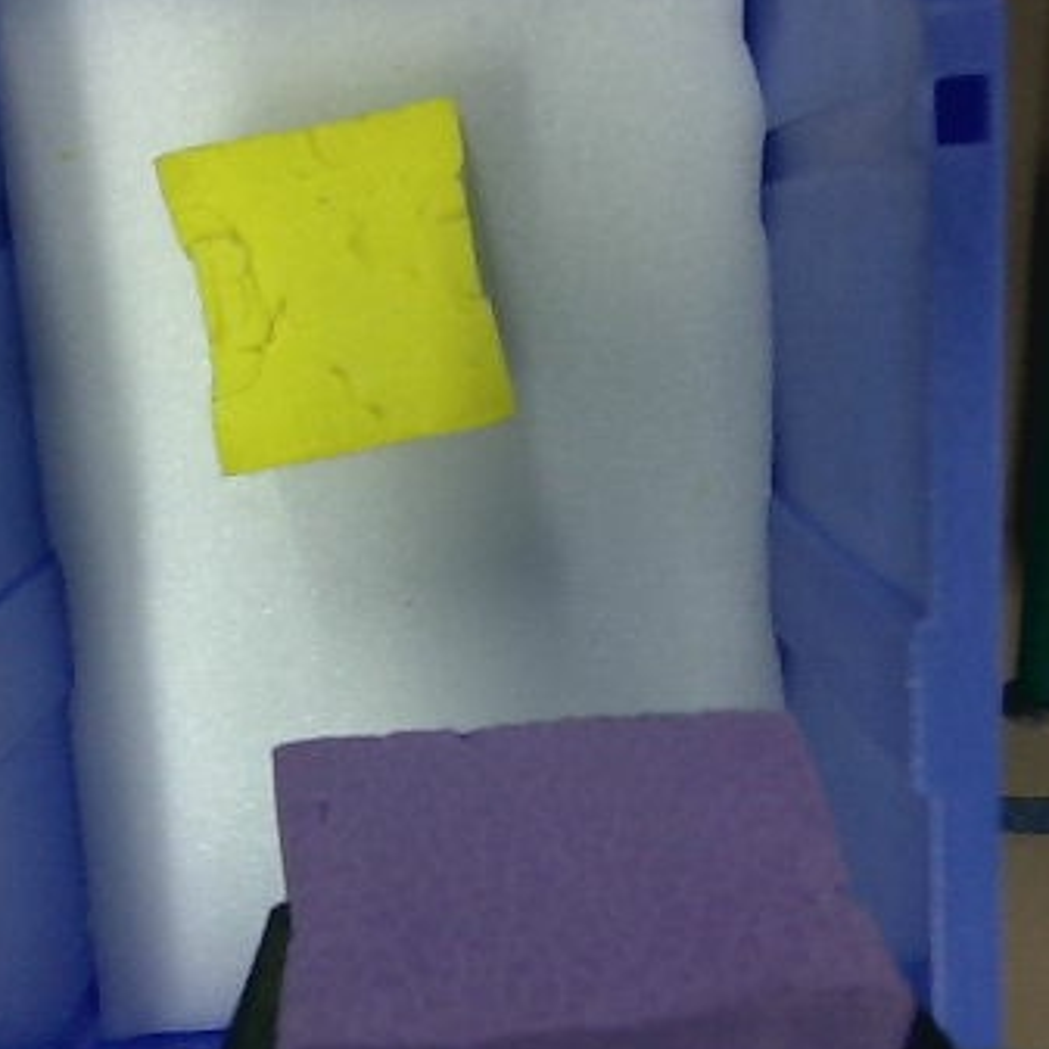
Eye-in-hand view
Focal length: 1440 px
(1) From the camera's spot, on which side of the purple block at (592,978) should I tell someone to look for the yellow foam block at (328,244), left or right?
Solution: Left
(2) Would the yellow foam block at (328,244) lead if the yellow foam block at (328,244) and the purple block at (592,978) got reeled in toward the camera together?
Solution: No
(3) If a tracker's offset is estimated x minus true x (rightward positive), and it put the estimate on the yellow foam block at (328,244) when the truth was the purple block at (592,978), is the offset negative or positive?
Solution: Negative
(4) If both were identical tools, which would look larger to this wrist camera, the yellow foam block at (328,244) or the purple block at (592,978)?
Solution: The purple block
